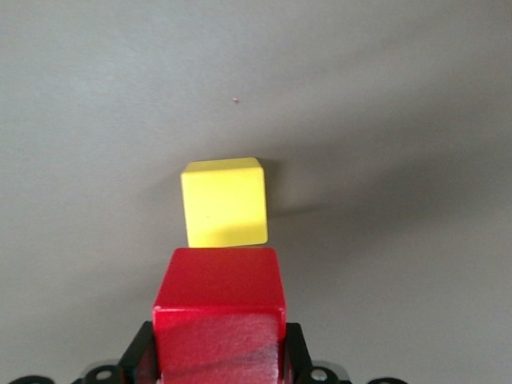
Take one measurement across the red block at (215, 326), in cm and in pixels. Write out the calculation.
Actual size ≈ 5.0 cm
Edge pixels: (153, 326), (284, 326)
Apparent size = 284 - 153 = 131 px
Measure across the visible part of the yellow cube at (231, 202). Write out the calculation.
Actual size ≈ 5.1 cm
Edge pixels: (184, 206), (265, 200)
Apparent size = sqrt((265 - 184)^2 + (206 - 200)^2) = 81 px
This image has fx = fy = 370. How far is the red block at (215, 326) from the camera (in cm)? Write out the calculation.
Depth = focal length * actual size / apparent size = 370 * 5.0 / 131 = 14.1 cm
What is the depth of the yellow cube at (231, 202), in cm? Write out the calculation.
Depth = focal length * actual size / apparent size = 370 * 5.1 / 81 = 23.3 cm
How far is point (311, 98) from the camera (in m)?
0.27
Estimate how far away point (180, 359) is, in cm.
14.6
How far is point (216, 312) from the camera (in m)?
0.14
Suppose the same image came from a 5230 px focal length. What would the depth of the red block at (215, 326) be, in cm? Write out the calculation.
Depth = focal length * actual size / apparent size = 5230 * 5.0 / 131 = 199.6 cm
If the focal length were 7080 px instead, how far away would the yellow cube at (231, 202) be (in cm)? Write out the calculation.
Depth = focal length * actual size / apparent size = 7080 * 5.1 / 81 = 445.8 cm
